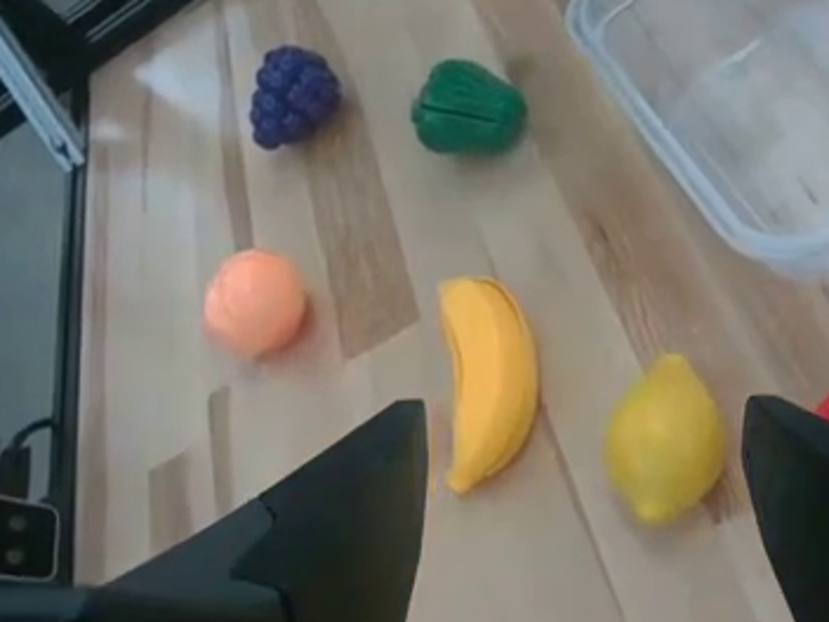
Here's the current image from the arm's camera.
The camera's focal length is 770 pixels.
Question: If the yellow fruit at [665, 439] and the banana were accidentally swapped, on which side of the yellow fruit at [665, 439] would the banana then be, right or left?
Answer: Right.

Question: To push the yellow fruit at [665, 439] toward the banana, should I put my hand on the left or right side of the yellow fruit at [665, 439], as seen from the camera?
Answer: Right.

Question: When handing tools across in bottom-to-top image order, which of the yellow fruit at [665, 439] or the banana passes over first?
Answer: The yellow fruit.

